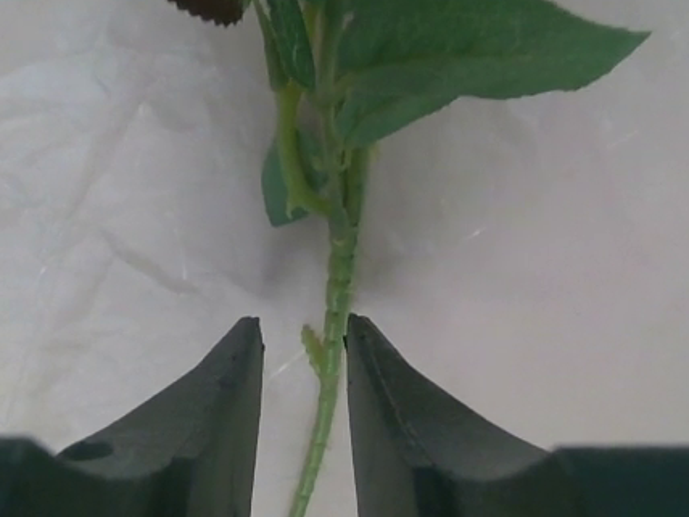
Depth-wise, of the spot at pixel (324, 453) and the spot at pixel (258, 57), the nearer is the spot at pixel (258, 57).
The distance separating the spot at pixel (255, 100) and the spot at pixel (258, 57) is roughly 0.9 centimetres.
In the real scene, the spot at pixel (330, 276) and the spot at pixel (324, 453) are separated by 6.9 centimetres, point to point.
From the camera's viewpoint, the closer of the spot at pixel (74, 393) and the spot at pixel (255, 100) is the spot at pixel (255, 100).
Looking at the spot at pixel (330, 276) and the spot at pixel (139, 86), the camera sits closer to the spot at pixel (139, 86).
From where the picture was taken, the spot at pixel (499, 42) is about 10.1 centimetres away.
